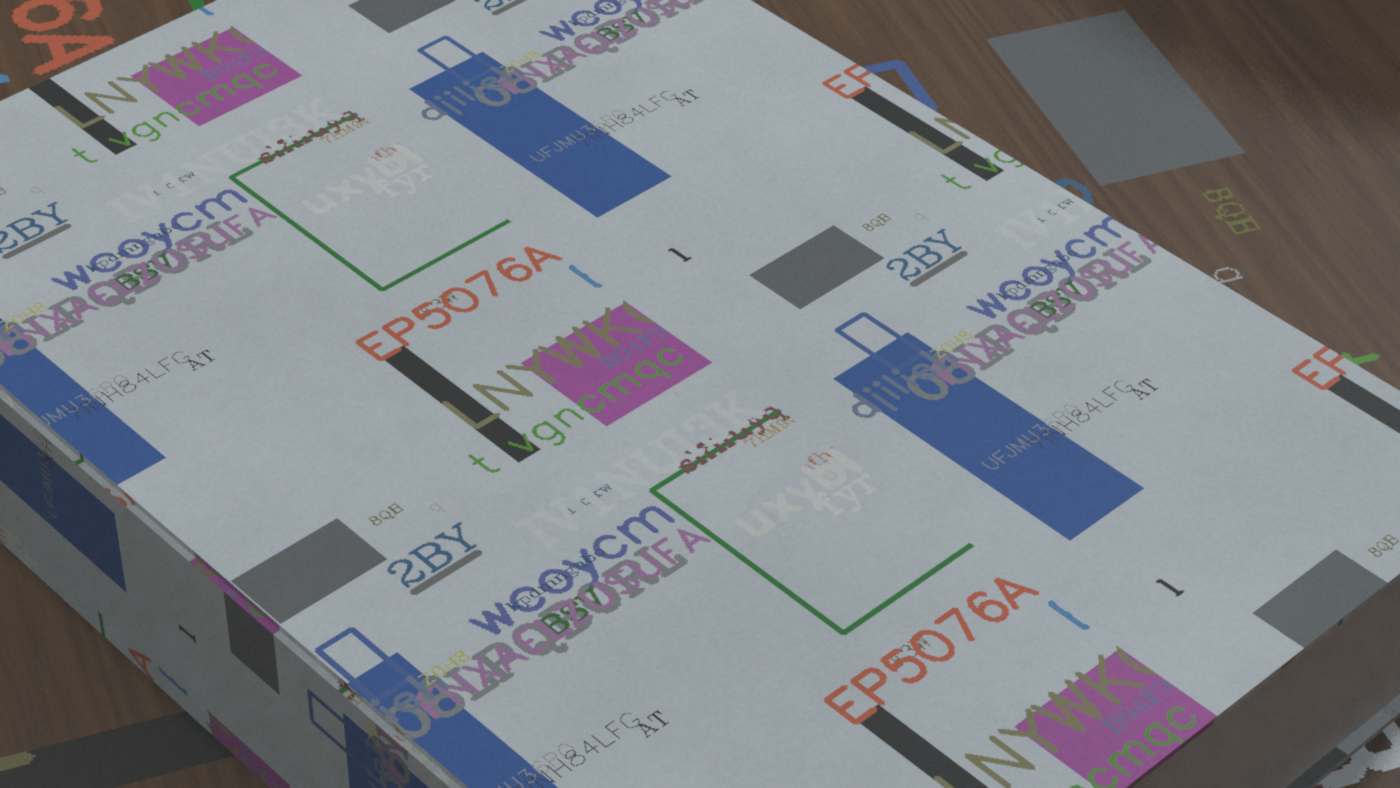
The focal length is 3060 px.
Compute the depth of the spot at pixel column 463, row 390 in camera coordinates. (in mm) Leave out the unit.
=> 406
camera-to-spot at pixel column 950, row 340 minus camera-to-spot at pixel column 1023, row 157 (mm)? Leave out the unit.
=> -86
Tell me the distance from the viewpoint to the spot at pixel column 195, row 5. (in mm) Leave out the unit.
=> 530
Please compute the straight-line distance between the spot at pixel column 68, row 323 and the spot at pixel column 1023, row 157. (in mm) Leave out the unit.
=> 166
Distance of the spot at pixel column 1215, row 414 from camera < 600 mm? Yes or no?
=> Yes
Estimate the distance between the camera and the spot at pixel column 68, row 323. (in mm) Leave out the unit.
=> 415
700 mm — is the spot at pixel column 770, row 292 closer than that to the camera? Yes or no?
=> Yes
